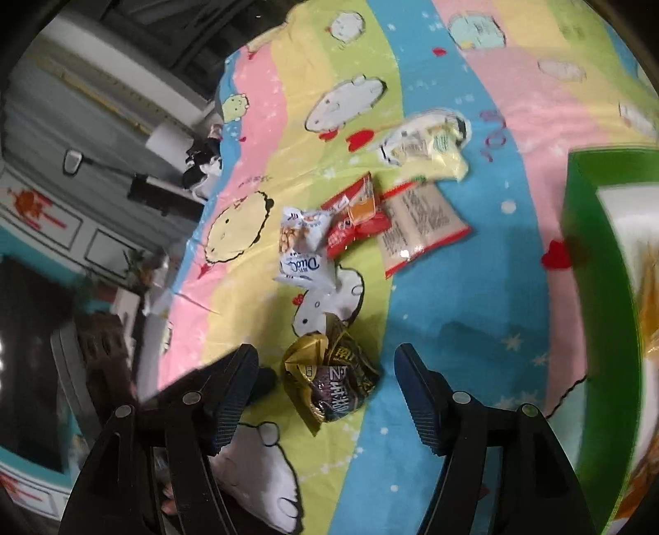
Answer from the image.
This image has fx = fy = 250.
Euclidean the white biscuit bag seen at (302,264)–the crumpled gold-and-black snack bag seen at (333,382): 0.108 meters
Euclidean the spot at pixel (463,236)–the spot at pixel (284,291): 0.176 meters
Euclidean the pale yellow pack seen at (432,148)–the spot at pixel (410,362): 0.176 meters
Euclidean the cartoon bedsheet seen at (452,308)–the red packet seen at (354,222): 0.103 meters
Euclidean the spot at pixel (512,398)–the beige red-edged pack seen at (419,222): 0.136 meters
